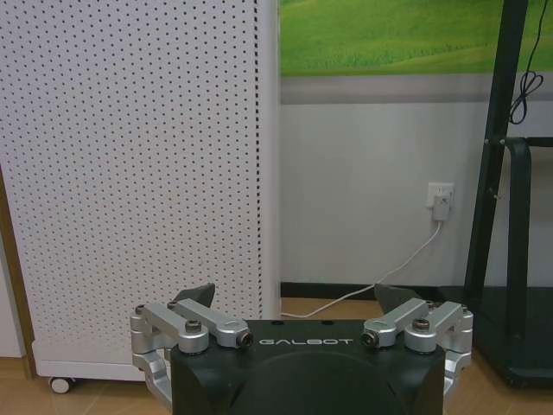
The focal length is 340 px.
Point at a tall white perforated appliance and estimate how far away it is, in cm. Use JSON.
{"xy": [139, 114], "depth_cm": 61.4}
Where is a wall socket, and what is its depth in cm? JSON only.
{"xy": [436, 189], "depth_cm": 111.1}
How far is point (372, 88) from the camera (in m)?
1.058
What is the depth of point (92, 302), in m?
0.723
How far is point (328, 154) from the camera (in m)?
1.120
